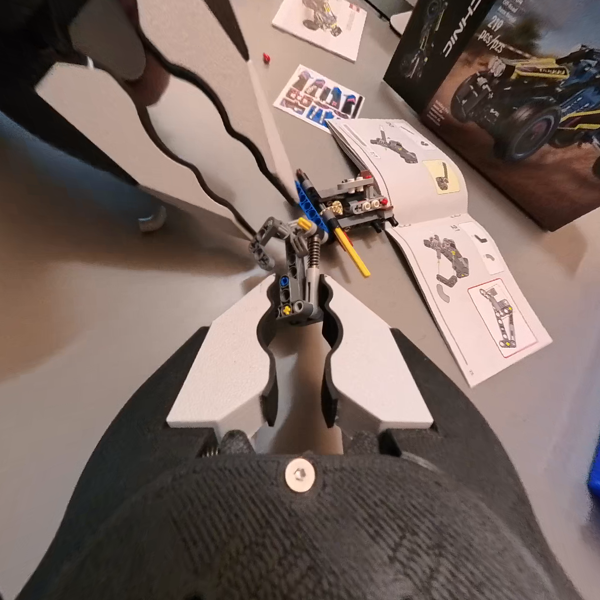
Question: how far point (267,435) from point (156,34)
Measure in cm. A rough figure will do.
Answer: about 18 cm

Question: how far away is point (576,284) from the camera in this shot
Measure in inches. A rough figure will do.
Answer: about 10 in

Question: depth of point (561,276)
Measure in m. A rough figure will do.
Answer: about 0.25 m

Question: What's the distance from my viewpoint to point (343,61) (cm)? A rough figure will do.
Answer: about 30 cm

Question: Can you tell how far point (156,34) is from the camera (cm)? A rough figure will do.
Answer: about 9 cm

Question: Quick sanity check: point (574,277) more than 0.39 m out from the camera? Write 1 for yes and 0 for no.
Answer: 0

